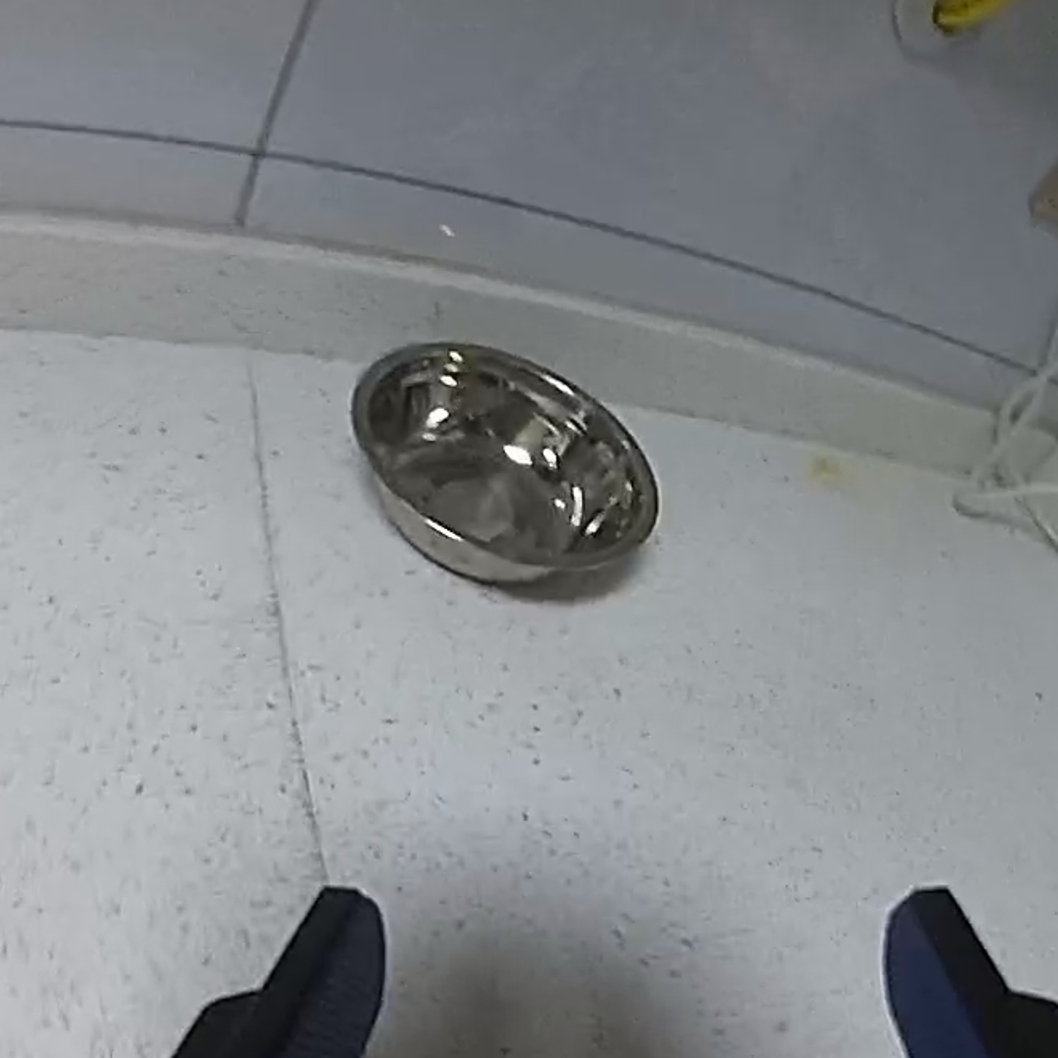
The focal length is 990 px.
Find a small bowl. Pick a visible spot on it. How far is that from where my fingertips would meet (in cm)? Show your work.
Where the fingertips would meet: at (637, 905), depth ≈ 13.1 cm
Small bowl: at (505, 460), depth ≈ 40.9 cm
Forward = object depth - fingertip depth = 40.9 - 13.1 = 27.8 cm
Right of the fingertips ≈ -5.6 cm
Down from the fingertips ≈ -11.4 cm
Distance = sqrt(forward^2 + right^2 + down^2) = sqrt(27.8^2 + (-5.6)^2 + (-11.4)^2) = 30.6 cm
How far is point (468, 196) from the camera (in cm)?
39.9
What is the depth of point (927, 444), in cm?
62.4
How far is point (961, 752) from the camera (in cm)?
45.6
